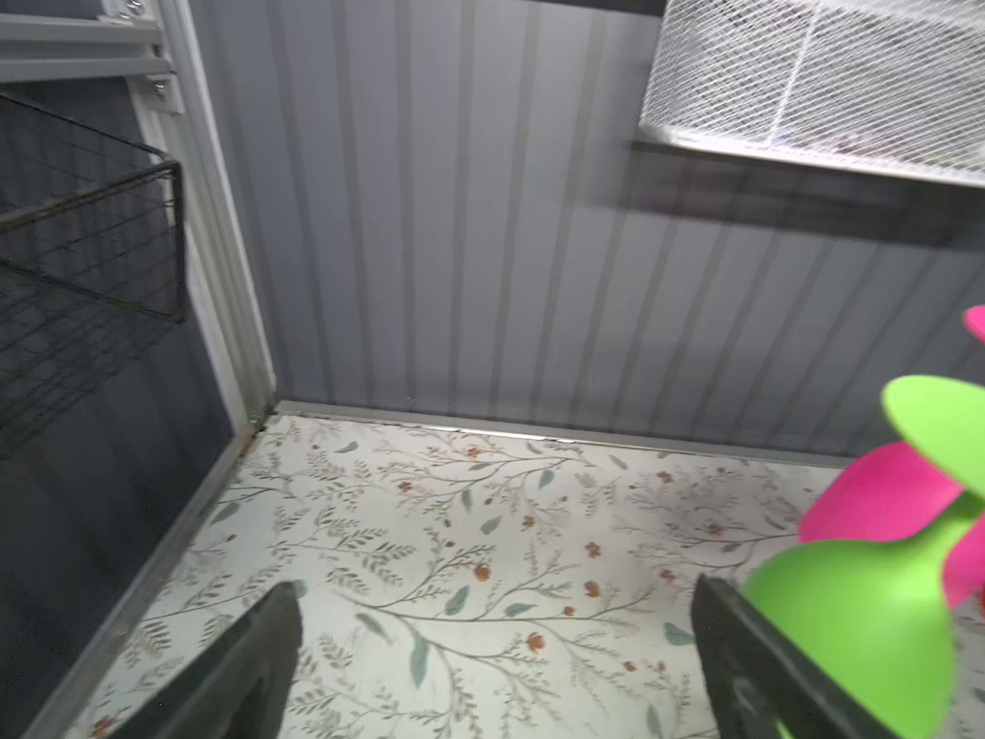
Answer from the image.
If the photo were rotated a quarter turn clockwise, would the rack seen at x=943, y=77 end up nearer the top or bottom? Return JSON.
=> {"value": "bottom"}
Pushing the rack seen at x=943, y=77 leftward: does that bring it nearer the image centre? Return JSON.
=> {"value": "yes"}
